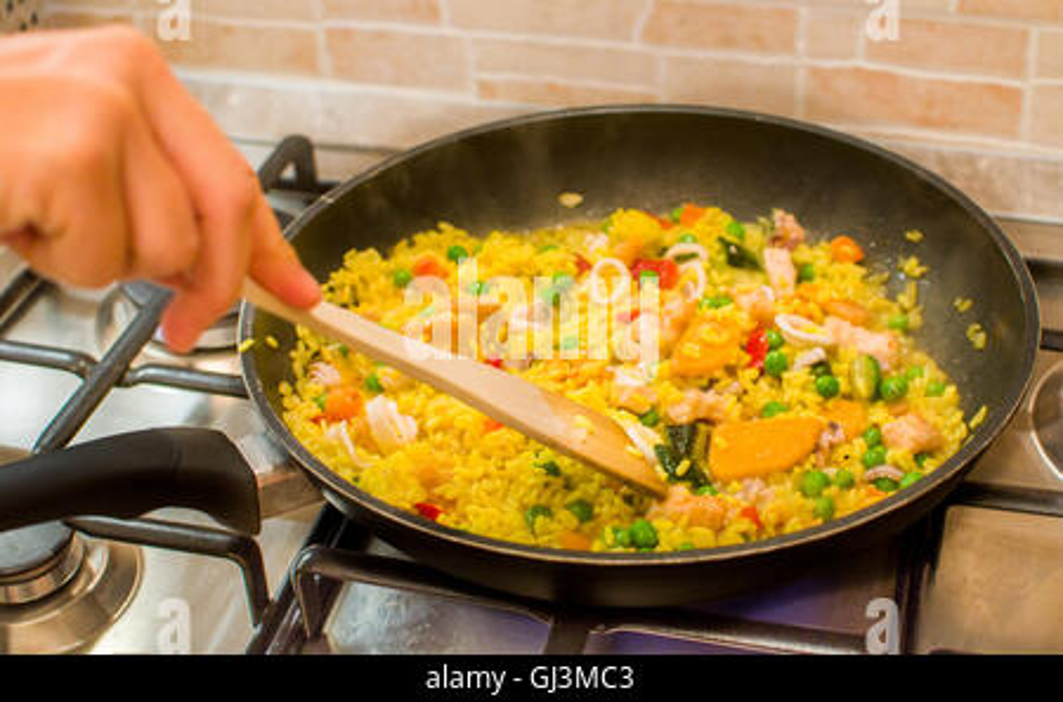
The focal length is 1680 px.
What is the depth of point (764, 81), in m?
0.712
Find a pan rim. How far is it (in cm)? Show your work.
Position in the image: (672, 559)
Opposite edges: (253, 395), (1040, 332)
Apparent size = √((1040 − 253)² + (395 − 332)²) = 790 px
Actual size ≈ 25.9 cm
Depth = focal length × actual size / apparent size = 1680 × 25.9 / 790 = 55.1 cm
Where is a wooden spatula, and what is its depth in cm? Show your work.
Position in the image: (480, 391)
Opposite edges: (244, 282), (664, 485)
Apparent size = √((664 − 244)² + (485 − 282)²) = 466 px
Actual size ≈ 16.4 cm
Depth = focal length × actual size / apparent size = 1680 × 16.4 / 466 = 59.1 cm
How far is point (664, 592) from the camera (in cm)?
55.0
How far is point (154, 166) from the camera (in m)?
0.441
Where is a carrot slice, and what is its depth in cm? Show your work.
Position in the image: (761, 445)
Opposite edges: (709, 459), (820, 431)
Apparent size = √((820 − 709)² + (459 − 431)²) = 114 px
Actual size ≈ 4.3 cm
Depth = focal length × actual size / apparent size = 1680 × 4.3 / 114 = 63.4 cm
